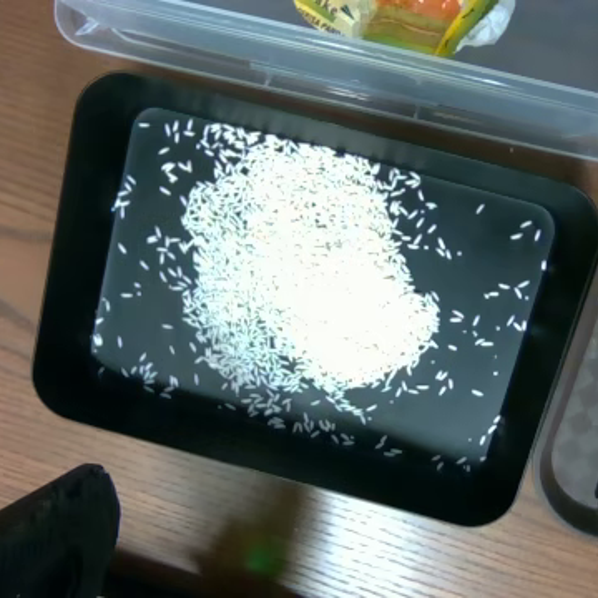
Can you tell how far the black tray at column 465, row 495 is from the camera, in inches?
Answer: 12
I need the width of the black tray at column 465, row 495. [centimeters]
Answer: 20
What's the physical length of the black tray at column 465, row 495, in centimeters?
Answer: 28
